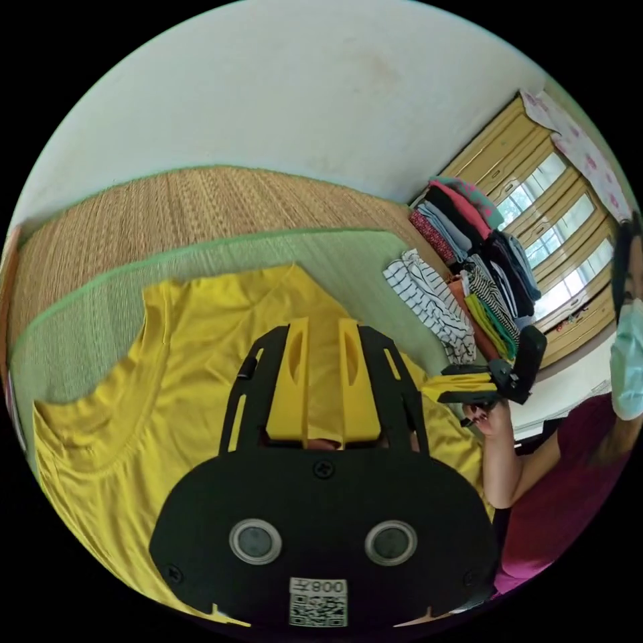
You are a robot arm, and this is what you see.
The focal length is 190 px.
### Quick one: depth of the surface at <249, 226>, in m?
0.50

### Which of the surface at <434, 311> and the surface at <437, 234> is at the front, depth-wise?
surface at <434, 311>

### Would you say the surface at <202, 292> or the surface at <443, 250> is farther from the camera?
surface at <443, 250>

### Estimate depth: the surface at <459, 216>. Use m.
1.20

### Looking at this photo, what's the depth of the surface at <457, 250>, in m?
1.34

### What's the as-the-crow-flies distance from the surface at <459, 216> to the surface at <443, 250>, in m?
0.36

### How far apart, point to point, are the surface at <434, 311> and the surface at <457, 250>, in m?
1.13

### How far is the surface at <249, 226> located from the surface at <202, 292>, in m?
0.29

